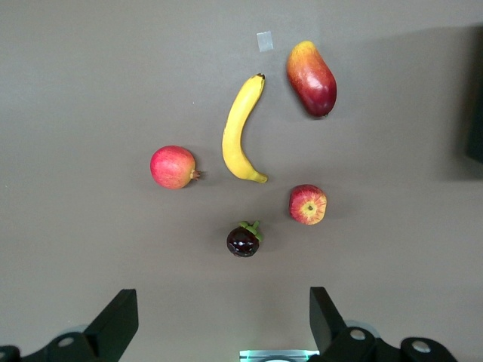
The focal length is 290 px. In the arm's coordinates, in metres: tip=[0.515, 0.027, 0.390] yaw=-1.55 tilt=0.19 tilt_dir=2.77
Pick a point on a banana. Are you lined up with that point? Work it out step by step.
Banana: at (237, 162)
Spot straight below the gripper: (253, 161)
Offset right in the picture ~ -0.028 m
Offset up in the picture ~ 0.006 m
Picture right, in the arm's axes = (cos(yaw), sin(yaw)) = (cos(-1.55), sin(-1.55)) = (0.021, -1.000)
Picture up, in the arm's axes = (-sin(yaw), cos(yaw)) = (1.000, 0.021)
Move = offset right * picture right + offset up * picture up = -0.028 * (0.021, -1.000) + 0.006 * (1.000, 0.021) = (0.005, 0.028) m
New position = tip + move = (0.515, 0.027) + (0.005, 0.028) = (0.520, 0.055) m
Length of the move = sqrt(0.005**2 + 0.028**2) = 0.028 m
Lined up (within 0.02 m)? 0.028 >= 0.02, so no
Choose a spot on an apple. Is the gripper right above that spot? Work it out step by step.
Apple: at (307, 204)
Spot straight below the gripper: (253, 161)
Offset right in the picture ~ 0.093 m
Offset up in the picture ~ -0.062 m
Picture right, in the arm's axes = (cos(yaw), sin(yaw)) = (cos(-1.55), sin(-1.55)) = (0.021, -1.000)
Picture up, in the arm's axes = (-sin(yaw), cos(yaw)) = (1.000, 0.021)
Move = offset right * picture right + offset up * picture up = 0.093 * (0.021, -1.000) + (-0.062) * (1.000, 0.021) = (-0.060, -0.094) m
New position = tip + move = (0.515, 0.027) + (-0.060, -0.094) = (0.455, -0.067) m
Length of the move = sqrt((-0.060)**2 + (-0.094)**2) = 0.112 m
Lined up (within 0.02 m)? 0.112 >= 0.02, so no
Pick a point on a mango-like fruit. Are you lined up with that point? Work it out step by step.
Mango-like fruit: at (311, 77)
Spot straight below the gripper: (253, 161)
Offset right in the picture ~ 0.094 m
Offset up in the picture ~ 0.143 m
Picture right, in the arm's axes = (cos(yaw), sin(yaw)) = (cos(-1.55), sin(-1.55)) = (0.021, -1.000)
Picture up, in the arm's axes = (-sin(yaw), cos(yaw)) = (1.000, 0.021)
Move = offset right * picture right + offset up * picture up = 0.094 * (0.021, -1.000) + 0.143 * (1.000, 0.021) = (0.145, -0.091) m
New position = tip + move = (0.515, 0.027) + (0.145, -0.091) = (0.660, -0.064) m
Length of the move = sqrt(0.145**2 + (-0.091)**2) = 0.171 m
Lined up (within 0.02 m)? 0.171 >= 0.02, so no
